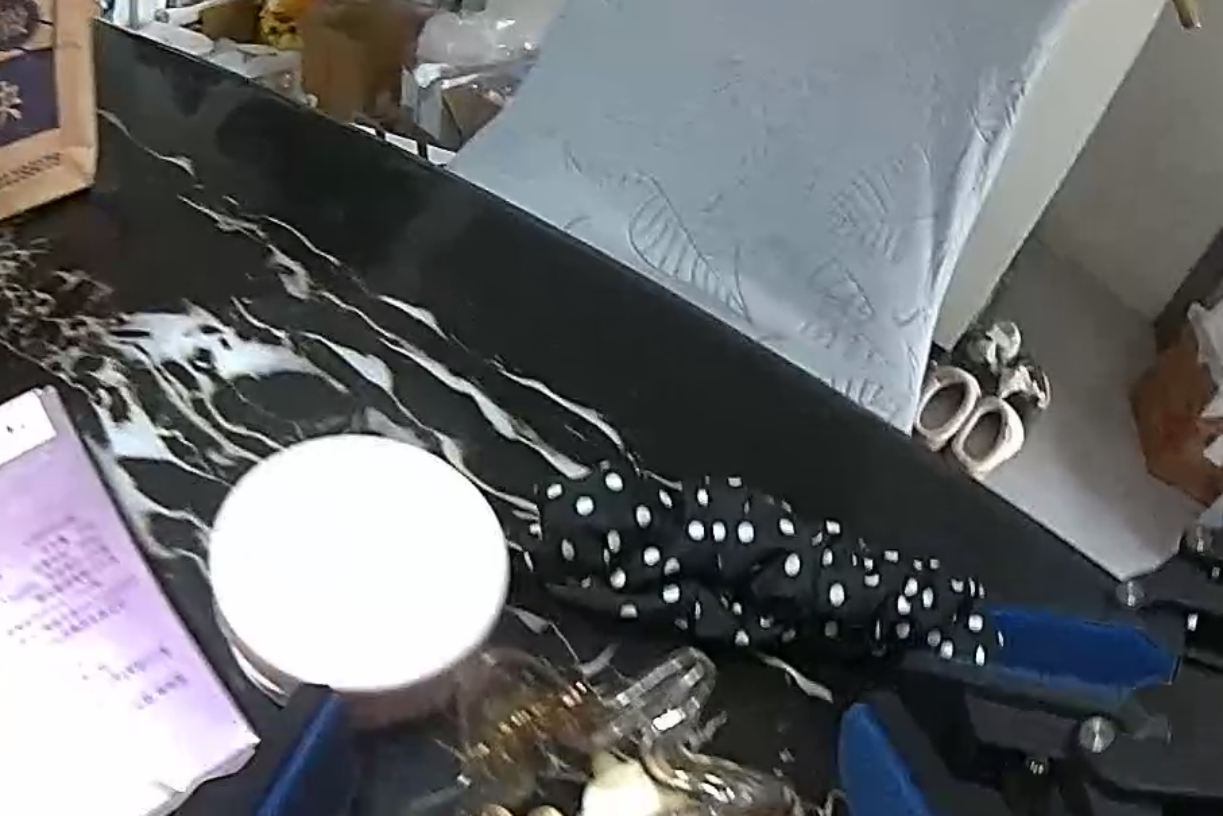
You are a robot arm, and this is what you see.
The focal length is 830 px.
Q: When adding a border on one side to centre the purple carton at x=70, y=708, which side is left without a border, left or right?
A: Right.
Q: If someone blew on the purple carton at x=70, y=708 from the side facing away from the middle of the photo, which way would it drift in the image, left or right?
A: Right.
